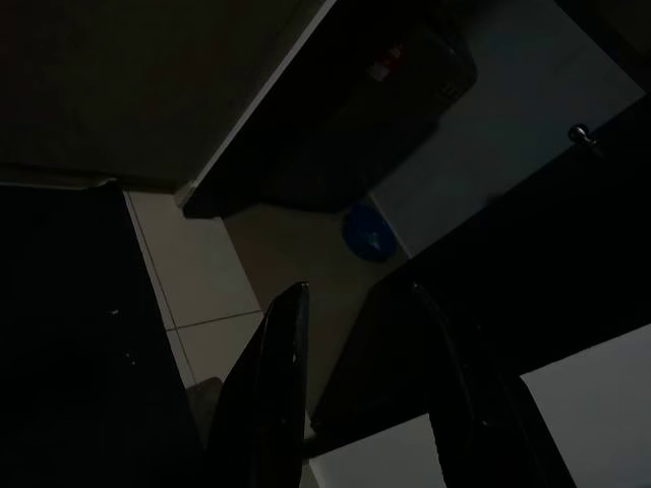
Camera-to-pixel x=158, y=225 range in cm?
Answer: 104.2
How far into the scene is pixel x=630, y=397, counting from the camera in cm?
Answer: 45.9
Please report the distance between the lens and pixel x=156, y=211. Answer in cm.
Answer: 106.1
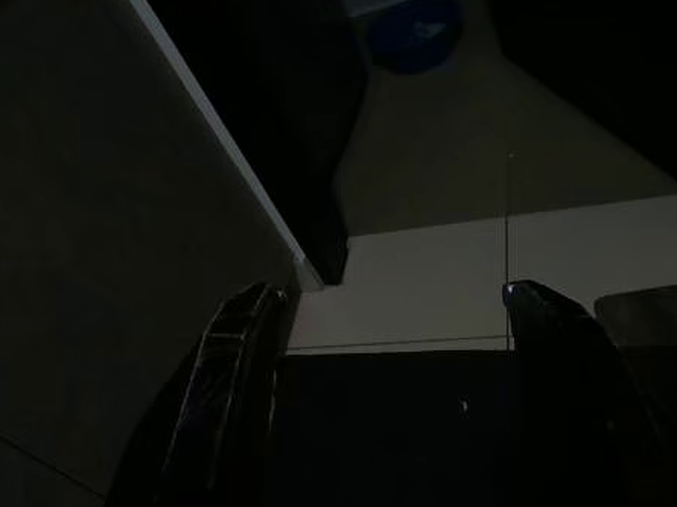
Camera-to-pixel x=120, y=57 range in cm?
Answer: 76.7
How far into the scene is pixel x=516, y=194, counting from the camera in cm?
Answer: 113.2
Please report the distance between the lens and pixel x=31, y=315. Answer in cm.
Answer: 62.2
